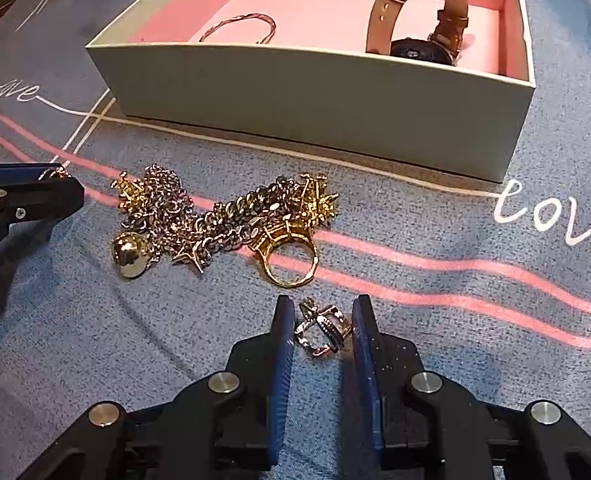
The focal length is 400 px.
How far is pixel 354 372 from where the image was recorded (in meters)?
0.116

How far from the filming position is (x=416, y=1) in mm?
211

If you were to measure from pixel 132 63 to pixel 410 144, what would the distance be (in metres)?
0.130

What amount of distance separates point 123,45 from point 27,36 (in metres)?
0.303

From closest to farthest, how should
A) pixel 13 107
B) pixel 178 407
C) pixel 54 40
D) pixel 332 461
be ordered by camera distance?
pixel 178 407
pixel 332 461
pixel 13 107
pixel 54 40

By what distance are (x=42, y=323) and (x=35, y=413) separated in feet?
0.130

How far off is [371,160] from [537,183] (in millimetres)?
69

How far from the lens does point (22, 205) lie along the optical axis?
139 mm

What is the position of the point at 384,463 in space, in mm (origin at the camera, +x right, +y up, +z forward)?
(16, -43, 66)

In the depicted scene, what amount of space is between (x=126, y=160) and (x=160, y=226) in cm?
5.1

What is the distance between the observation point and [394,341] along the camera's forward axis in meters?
0.096

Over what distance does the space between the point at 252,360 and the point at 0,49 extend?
18.35 inches

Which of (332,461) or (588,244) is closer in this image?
(332,461)

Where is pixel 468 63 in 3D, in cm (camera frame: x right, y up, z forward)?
(8.9, 9.1, 17.6)

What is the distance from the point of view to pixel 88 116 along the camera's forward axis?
212mm

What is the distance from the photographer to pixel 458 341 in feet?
0.375

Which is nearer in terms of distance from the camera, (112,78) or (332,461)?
(332,461)

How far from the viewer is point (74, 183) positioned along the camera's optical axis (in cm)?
16.7

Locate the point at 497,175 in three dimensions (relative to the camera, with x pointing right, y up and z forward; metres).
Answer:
(0.077, 0.024, 0.135)

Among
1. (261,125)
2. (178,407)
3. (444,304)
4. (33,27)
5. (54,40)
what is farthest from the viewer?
(33,27)

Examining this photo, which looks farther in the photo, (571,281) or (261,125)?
(261,125)

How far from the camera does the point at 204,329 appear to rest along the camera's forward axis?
0.434ft

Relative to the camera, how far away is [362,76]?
0.122 meters
